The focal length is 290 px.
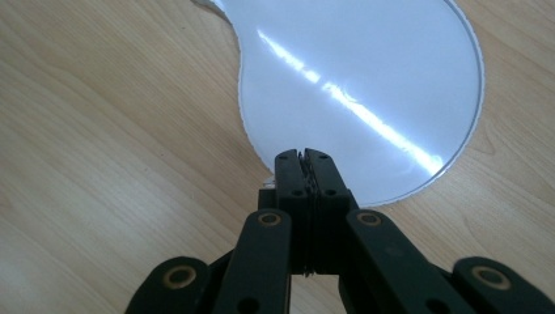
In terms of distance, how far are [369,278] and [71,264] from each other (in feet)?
0.930

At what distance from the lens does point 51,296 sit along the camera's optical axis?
0.823 ft

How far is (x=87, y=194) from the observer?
24.0 cm

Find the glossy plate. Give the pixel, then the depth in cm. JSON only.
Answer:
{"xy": [365, 84], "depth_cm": 20.1}

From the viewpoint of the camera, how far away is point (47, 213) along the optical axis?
246 mm

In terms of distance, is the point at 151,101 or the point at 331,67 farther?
the point at 151,101

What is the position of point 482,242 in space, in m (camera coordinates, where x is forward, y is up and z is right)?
(0.212, -0.065, 0.154)

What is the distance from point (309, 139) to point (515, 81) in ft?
0.502

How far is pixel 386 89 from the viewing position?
200 millimetres

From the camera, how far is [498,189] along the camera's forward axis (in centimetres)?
20.8

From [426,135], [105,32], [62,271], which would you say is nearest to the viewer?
[426,135]

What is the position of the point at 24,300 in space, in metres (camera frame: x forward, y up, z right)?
(0.254, -0.129, -0.226)

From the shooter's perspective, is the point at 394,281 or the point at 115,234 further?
the point at 115,234

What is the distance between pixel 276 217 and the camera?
0.245ft

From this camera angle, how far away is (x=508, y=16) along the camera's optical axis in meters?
0.200

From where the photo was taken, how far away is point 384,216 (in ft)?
0.239

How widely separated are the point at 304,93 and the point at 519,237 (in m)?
0.191

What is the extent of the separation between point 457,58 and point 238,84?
6.02 inches
